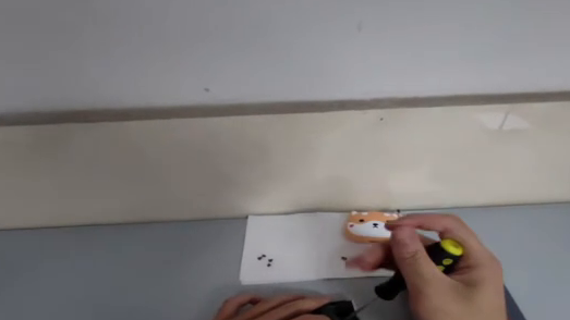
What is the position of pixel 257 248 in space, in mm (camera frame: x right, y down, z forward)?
(-32, 136, 379)

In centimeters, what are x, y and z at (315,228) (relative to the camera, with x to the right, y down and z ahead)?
(3.8, 11.0, 39.9)

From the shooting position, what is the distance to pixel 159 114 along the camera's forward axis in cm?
34.2

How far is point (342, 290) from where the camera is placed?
319 millimetres

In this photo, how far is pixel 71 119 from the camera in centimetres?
35.4

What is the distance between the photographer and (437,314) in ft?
0.592

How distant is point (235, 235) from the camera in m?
0.404

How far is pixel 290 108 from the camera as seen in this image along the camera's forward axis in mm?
330

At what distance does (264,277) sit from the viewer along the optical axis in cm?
34.0

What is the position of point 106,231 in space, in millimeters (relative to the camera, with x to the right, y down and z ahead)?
(-217, 117, 418)

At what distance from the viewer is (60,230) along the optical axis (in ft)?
1.399

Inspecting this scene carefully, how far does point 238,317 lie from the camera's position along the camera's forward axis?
10.35 inches
